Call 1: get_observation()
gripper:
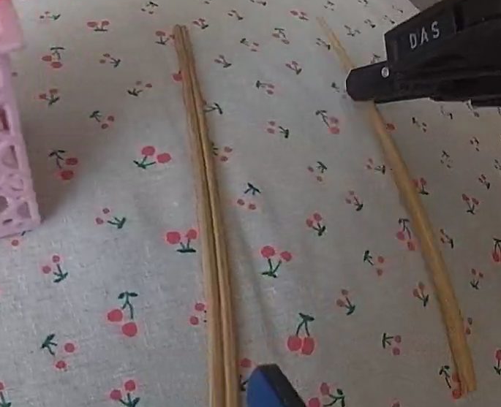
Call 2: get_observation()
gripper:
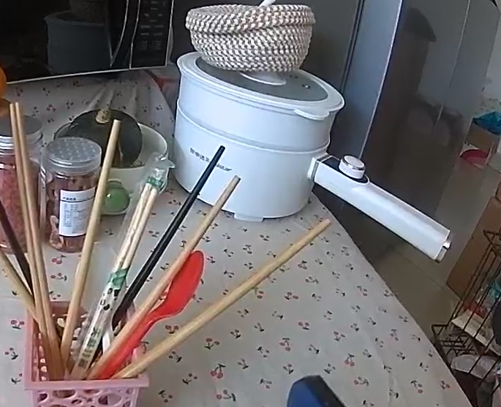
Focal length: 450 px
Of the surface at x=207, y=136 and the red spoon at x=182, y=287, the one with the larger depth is the surface at x=207, y=136.
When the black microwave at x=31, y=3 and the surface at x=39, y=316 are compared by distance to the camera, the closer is the surface at x=39, y=316.
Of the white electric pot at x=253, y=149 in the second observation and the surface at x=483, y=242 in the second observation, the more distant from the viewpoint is the surface at x=483, y=242 in the second observation.
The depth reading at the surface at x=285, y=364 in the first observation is 17.6 cm.
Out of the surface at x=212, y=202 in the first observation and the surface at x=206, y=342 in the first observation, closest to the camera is the surface at x=206, y=342 in the first observation.
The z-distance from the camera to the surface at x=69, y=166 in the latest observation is 42.4 cm.
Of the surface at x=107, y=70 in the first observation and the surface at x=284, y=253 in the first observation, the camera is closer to the surface at x=284, y=253 in the first observation.
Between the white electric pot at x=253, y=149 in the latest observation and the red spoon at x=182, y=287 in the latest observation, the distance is 32.1 cm.
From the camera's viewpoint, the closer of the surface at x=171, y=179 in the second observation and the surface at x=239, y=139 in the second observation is the surface at x=239, y=139 in the second observation.
